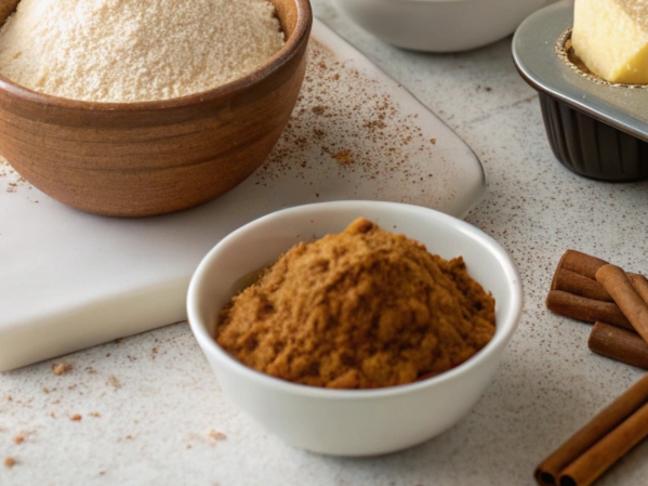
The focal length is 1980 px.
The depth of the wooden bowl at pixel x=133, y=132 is 54.4 cm.
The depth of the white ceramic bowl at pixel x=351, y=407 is 48.9 cm.
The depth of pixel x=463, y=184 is 60.2 cm.
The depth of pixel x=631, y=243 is 59.2 cm.
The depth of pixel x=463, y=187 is 60.1 cm.
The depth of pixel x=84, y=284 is 55.4 cm.
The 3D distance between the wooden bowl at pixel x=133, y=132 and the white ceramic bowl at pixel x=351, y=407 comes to 10.5 cm.
